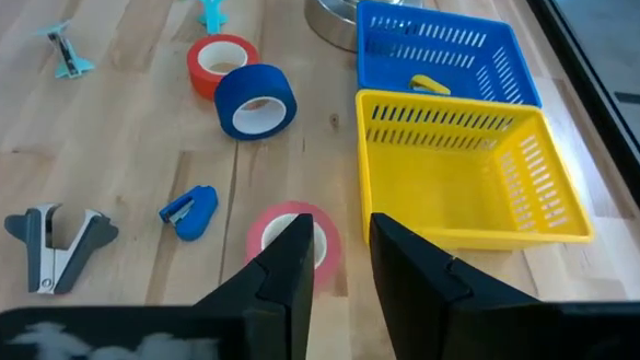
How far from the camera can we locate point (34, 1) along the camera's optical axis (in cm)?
34.6

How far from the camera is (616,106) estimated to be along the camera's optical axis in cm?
36.3

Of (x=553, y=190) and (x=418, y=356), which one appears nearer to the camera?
(x=418, y=356)

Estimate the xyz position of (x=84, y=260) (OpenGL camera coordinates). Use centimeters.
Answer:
(-14.9, -5.1, -22.4)

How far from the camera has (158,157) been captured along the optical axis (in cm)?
27.8

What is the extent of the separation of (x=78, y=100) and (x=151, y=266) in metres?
0.165

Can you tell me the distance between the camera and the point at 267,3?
0.398m

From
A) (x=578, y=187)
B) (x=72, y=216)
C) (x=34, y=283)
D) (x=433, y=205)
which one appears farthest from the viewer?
(x=578, y=187)

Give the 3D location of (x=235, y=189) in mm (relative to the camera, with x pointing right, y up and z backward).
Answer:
(-65, -7, -274)

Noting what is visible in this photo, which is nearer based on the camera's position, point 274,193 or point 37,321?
point 37,321

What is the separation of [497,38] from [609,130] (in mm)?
147

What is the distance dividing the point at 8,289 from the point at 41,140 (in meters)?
0.114

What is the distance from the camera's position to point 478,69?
37.1cm

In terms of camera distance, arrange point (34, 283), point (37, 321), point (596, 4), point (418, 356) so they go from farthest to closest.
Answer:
point (596, 4), point (34, 283), point (418, 356), point (37, 321)

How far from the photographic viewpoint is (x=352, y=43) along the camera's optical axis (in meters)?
0.368

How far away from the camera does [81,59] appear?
0.315m

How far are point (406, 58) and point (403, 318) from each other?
337mm

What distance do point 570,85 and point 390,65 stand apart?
0.703 feet

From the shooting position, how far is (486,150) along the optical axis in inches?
12.51

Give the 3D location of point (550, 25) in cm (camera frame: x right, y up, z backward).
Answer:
(29.0, 19.4, -44.4)

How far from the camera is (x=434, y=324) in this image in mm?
70

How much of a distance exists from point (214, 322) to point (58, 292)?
0.237m

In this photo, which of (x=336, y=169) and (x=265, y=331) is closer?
(x=265, y=331)
